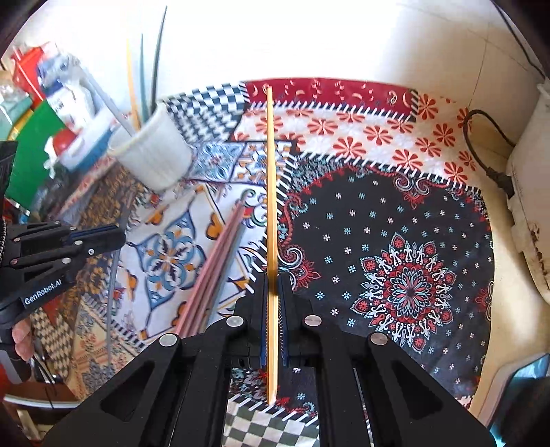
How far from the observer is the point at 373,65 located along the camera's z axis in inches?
7.41

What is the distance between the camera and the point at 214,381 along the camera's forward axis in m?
0.047

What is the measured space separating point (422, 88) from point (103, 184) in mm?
558

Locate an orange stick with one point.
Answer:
(270, 193)

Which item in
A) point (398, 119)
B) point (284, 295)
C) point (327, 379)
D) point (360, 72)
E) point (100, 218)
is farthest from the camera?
point (100, 218)

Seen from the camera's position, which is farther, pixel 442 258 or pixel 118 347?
pixel 118 347

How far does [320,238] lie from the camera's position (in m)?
0.186

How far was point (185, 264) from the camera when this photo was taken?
204 millimetres

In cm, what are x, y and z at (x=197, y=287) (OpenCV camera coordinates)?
(-6.8, 5.8, 18.8)

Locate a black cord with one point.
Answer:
[471,144]

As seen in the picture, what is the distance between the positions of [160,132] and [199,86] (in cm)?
16.0

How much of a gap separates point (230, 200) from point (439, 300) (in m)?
0.232

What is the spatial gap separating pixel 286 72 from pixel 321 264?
260 millimetres

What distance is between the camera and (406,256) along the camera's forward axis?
16.0 cm

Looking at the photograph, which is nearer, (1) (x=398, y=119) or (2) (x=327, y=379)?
(2) (x=327, y=379)

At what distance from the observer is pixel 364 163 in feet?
0.688

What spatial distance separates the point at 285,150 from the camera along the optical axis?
240mm

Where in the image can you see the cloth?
[395, 241]

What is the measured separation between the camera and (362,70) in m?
0.202

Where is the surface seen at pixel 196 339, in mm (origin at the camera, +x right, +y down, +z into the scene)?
(-27, 42, 68)
